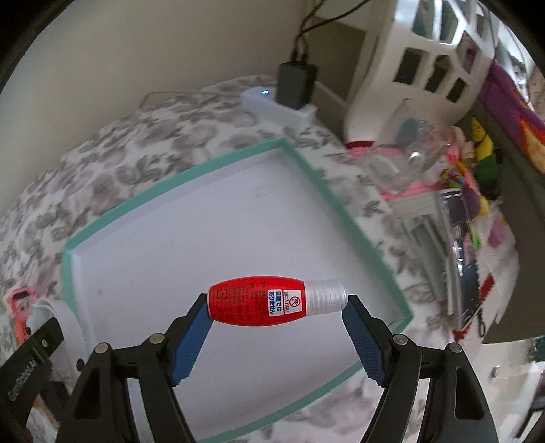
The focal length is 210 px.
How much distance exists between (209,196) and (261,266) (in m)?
0.09

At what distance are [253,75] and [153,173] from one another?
0.31 metres

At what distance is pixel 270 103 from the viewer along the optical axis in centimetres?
25.1

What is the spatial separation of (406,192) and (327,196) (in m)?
0.15

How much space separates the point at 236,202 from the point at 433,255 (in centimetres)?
23.7

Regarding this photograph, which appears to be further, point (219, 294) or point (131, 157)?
point (131, 157)

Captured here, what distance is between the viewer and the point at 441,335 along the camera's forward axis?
6.44 inches

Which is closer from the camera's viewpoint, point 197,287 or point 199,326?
point 199,326

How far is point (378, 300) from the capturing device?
0.576ft

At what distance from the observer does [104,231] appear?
0.17 meters

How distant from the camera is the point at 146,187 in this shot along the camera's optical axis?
0.699 feet

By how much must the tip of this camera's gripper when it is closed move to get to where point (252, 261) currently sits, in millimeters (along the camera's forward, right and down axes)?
(54, -22, -18)

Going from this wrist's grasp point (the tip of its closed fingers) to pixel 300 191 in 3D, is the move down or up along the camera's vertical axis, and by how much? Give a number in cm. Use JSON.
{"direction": "up", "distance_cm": 8.9}

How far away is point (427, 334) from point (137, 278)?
302 mm

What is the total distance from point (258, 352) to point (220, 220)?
0.12 metres

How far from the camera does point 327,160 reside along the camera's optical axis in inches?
9.75

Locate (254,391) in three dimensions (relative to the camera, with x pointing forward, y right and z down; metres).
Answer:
(0.138, -0.018, 0.123)

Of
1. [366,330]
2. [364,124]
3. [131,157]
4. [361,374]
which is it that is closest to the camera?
[366,330]

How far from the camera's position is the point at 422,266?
19.6 centimetres

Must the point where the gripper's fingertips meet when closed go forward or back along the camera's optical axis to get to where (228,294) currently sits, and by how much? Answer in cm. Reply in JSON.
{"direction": "back", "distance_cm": 2.8}

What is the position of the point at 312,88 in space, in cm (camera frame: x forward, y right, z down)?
(22.7, 4.9, -20.6)

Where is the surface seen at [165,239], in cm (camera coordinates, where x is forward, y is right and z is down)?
(18.5, -10.9, -0.1)

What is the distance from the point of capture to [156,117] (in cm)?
27.2

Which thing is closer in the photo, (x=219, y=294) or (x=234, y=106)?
(x=219, y=294)

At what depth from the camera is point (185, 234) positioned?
188 mm

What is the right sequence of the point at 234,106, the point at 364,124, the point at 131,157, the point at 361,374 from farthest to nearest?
the point at 234,106, the point at 364,124, the point at 131,157, the point at 361,374

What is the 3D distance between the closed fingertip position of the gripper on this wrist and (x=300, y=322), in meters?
0.05
